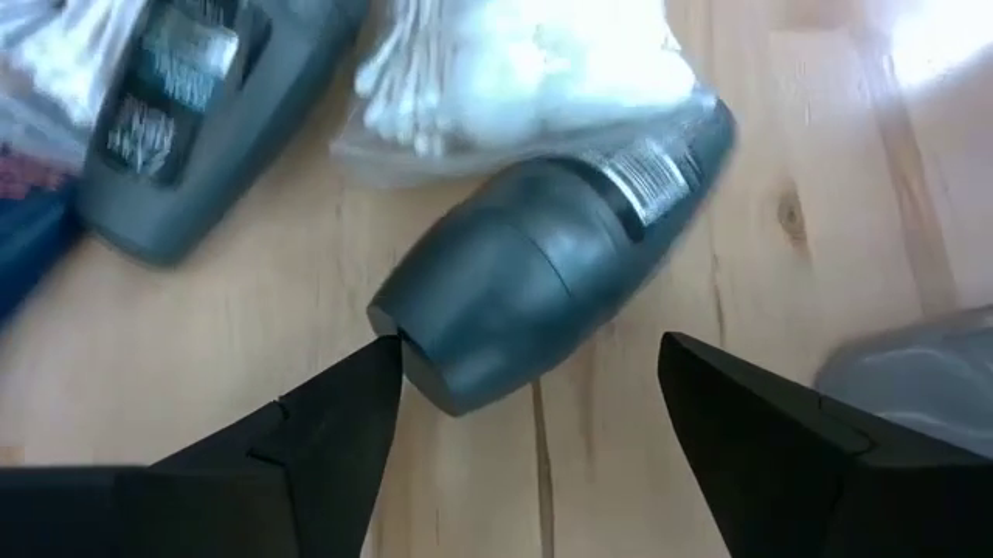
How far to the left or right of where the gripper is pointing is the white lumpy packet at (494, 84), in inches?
Left 0.4 inches

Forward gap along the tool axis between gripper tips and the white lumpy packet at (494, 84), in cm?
2.9 centimetres

